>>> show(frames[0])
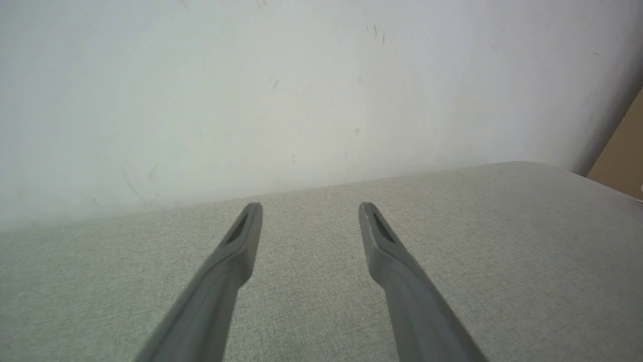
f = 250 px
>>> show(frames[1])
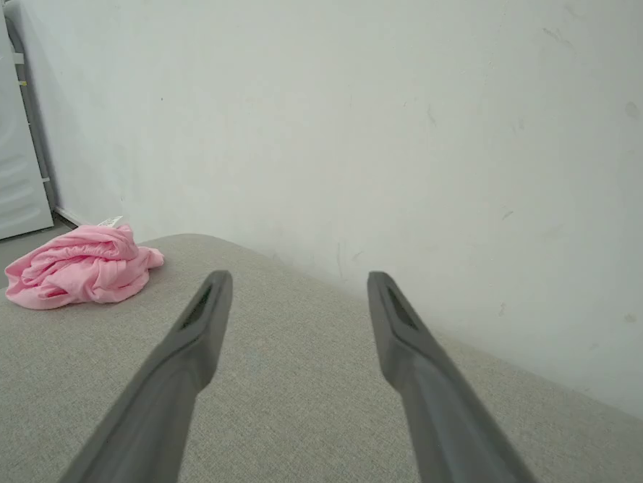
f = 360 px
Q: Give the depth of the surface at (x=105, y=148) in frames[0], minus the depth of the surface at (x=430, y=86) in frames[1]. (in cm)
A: -10.3 centimetres
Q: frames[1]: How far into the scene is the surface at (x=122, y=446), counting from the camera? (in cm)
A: 6.0 centimetres
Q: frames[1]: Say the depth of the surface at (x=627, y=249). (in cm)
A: 38.6 centimetres
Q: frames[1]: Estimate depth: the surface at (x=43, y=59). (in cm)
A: 118.4 centimetres
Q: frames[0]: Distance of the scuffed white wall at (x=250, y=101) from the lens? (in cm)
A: 38.9 centimetres
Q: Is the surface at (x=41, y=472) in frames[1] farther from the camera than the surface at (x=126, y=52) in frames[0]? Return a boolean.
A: false
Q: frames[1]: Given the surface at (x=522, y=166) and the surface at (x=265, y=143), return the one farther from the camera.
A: the surface at (x=265, y=143)
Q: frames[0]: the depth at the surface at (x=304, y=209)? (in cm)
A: 28.9 centimetres
